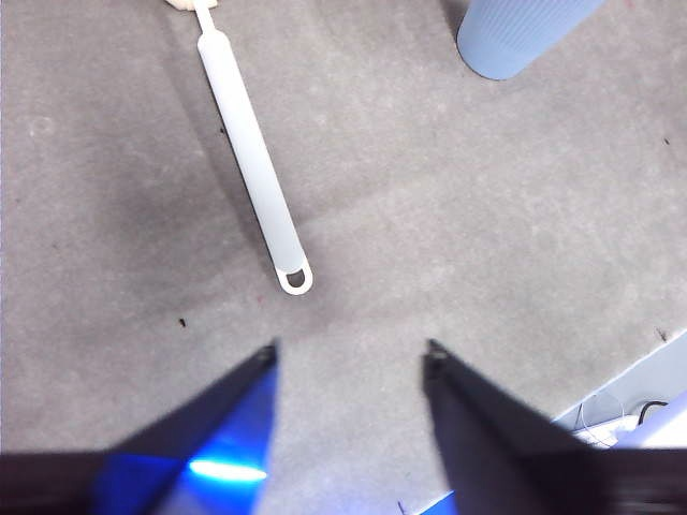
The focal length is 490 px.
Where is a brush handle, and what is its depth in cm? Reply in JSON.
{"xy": [290, 260], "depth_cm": 28.6}
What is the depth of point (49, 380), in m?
0.24
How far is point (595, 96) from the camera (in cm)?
38.6
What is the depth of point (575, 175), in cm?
36.0
